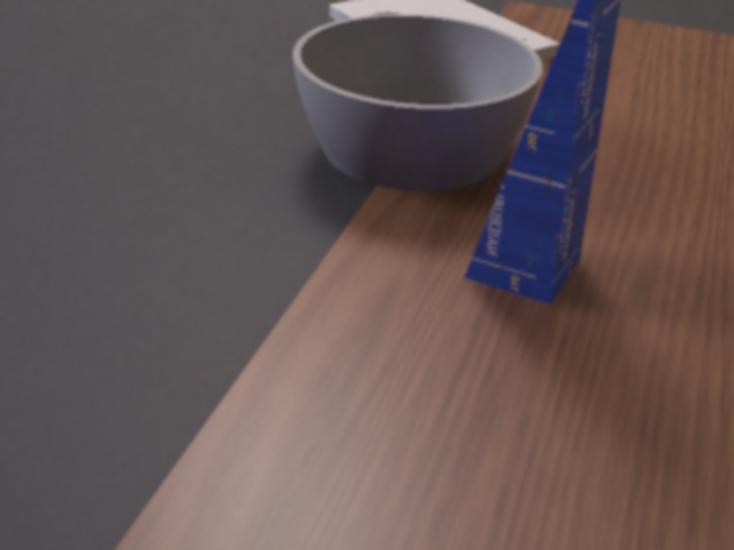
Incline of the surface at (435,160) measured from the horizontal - 70°
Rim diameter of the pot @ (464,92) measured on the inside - 0.13 metres
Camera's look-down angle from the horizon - 34°
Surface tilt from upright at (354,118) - 10°
